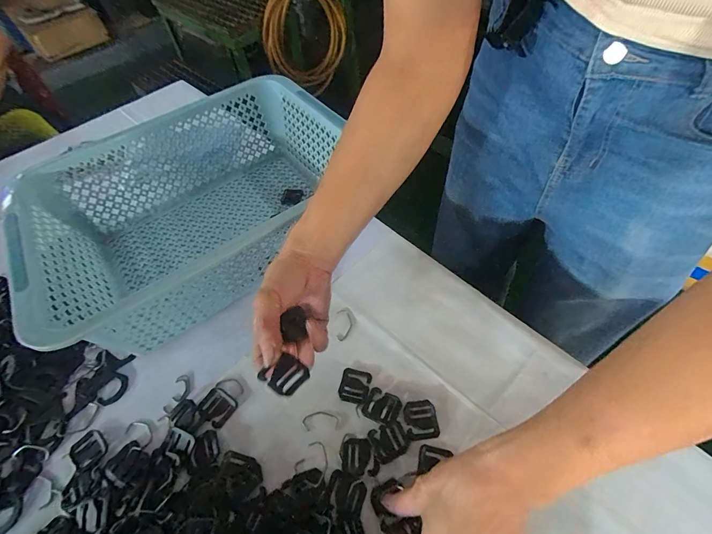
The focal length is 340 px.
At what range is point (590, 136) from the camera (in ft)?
1.164

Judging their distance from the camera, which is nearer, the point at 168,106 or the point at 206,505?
the point at 206,505

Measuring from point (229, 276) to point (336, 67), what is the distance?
143.1 cm

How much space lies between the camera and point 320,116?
18.31 inches

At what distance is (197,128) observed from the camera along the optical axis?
51.2 cm

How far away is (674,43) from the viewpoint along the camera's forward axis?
0.889 feet

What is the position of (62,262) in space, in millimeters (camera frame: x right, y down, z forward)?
(-334, -5, 389)

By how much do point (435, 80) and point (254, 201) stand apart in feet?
1.100

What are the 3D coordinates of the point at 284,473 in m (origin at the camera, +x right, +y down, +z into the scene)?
(-0.067, 0.193, 0.319)

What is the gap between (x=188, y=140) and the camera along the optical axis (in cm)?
51.5

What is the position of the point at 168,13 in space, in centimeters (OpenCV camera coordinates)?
(-107.1, -144.8, 195.8)

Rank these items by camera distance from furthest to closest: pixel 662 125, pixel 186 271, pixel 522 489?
1. pixel 186 271
2. pixel 662 125
3. pixel 522 489

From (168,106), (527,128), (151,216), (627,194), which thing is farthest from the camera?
(168,106)

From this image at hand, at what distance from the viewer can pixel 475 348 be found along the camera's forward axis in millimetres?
375

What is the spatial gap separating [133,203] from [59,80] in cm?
237.2

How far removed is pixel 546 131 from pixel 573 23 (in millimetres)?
108

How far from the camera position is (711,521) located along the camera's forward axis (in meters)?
0.276

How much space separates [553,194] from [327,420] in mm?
370

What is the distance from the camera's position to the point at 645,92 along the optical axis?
0.988ft

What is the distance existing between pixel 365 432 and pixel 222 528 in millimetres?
142

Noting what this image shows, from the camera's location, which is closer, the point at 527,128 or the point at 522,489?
the point at 522,489

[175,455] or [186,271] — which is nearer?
[175,455]

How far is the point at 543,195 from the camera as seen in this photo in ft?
1.406
